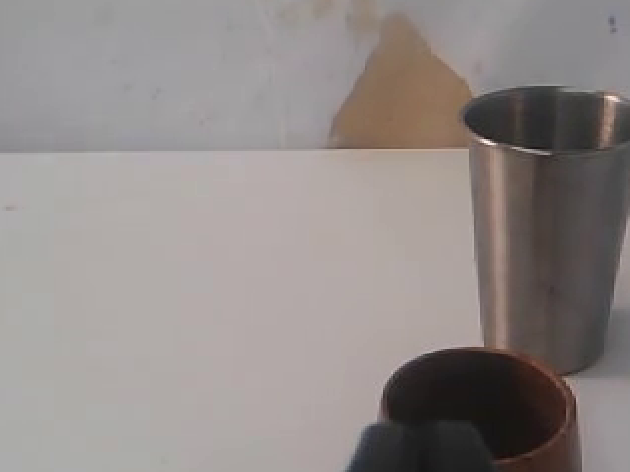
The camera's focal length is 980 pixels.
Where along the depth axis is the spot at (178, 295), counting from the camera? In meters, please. 0.563 meters.
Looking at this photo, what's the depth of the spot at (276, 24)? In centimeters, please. 71.9 centimeters.
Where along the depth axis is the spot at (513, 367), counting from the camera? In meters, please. 0.350 meters.
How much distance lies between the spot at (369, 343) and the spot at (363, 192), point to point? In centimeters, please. 18.9 centimeters.
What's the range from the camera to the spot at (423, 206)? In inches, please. 25.6 inches.
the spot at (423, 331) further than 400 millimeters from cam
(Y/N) Y.
